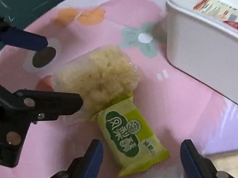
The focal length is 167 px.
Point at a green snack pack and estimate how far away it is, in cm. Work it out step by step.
Position in the image: (131, 132)
Endpoints: (113, 104), (146, 169)
Span in pixels = sqrt((146 - 113)^2 + (169 - 104)^2) = 73 px
Physical span ≈ 6.7 cm
Depth = focal length * physical span / span in pixels = 167 * 6.7 / 73 = 15.3 cm
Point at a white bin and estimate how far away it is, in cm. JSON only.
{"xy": [237, 69], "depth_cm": 13.6}
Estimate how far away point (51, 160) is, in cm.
14.5
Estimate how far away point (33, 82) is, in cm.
19.2
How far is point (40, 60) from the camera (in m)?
0.21
